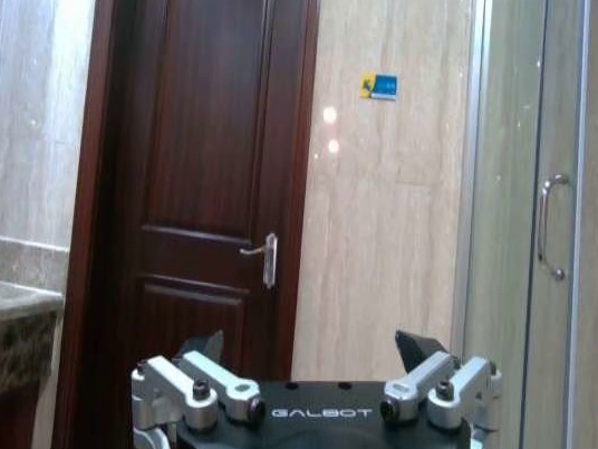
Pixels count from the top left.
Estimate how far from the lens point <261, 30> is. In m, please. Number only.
1.374

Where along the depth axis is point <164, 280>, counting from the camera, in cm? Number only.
134.9

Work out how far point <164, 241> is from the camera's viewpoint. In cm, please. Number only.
135.8

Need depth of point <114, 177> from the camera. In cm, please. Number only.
137.9

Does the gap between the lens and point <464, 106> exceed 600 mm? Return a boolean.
True

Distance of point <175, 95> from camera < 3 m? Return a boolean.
True

